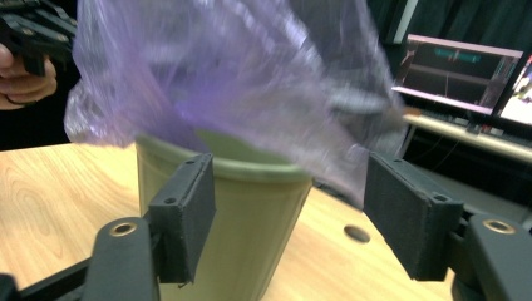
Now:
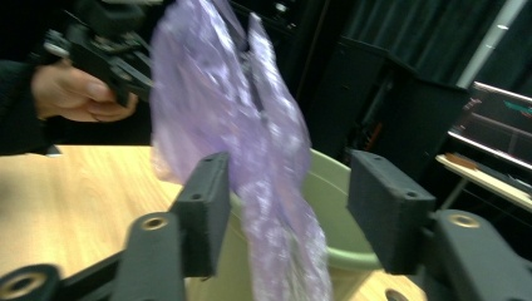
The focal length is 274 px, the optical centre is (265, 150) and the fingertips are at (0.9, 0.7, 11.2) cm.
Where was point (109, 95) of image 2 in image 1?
[16, 64]
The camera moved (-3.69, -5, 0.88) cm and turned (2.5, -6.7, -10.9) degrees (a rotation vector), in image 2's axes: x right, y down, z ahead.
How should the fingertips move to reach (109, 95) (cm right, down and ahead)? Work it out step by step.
In image 1: (16, 64)
Lens distortion: small
Corrected for the turn = (16, 64) rotated by (-2.5, 6.7, 10.9) degrees = (89, 46)
Parallax in y = 46 - 95 = -49 px
Pixels from centre = 46 - 150 = -104 px
Depth = (focal length * move down - pixels from centre * move ahead) / parallax = (274 * (-5) - (-104) * 0.88) / (-49) = (-1370 - (-91.52)) / (-49) = -1278.48 / (-49) = 26.1 cm
Right of the camera = (x - centre x) * depth / focal length = (109 - 265) * 26.1 / 274 = -14.9 cm
Down from the camera = (y - centre y) * depth / focal length = (95 - 150) * 26.1 / 274 = -5.2 cm
From the fingertips = (right, down, depth) - fingertips = (-14.9, -5.2, 26.1) - (0.9, 0.7, 11.2) = (-15.8, -5.9, 14.9) cm
Between the fingers? no
